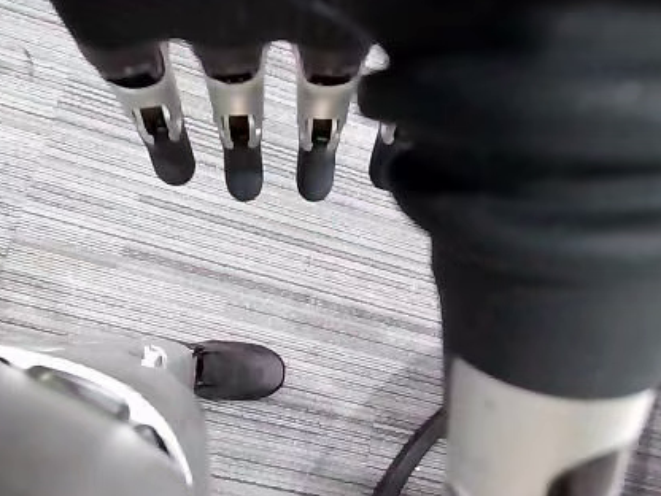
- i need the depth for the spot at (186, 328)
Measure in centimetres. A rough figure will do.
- The camera is 57 cm from the spot at (186, 328).
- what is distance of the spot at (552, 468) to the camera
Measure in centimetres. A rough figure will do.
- Looks like 7 cm.
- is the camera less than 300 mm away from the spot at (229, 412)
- No.
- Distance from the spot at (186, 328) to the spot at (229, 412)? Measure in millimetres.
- Roughly 114 mm in a straight line.
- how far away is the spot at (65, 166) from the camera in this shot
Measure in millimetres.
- I'd estimate 587 mm.
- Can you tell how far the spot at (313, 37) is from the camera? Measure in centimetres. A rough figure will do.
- The camera is 9 cm from the spot at (313, 37).
